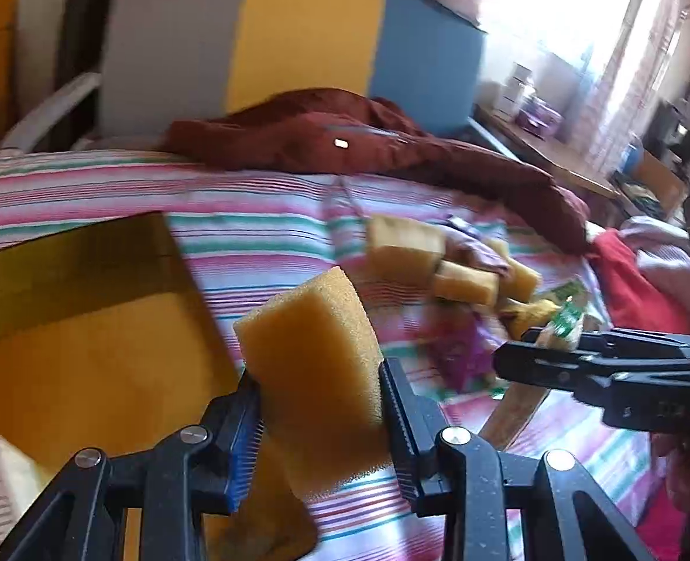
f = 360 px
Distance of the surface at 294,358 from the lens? Around 9.8 centimetres
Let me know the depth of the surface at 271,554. Around 16.5 centimetres
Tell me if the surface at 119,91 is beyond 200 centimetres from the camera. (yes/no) No
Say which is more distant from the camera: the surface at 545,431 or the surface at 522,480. The surface at 545,431
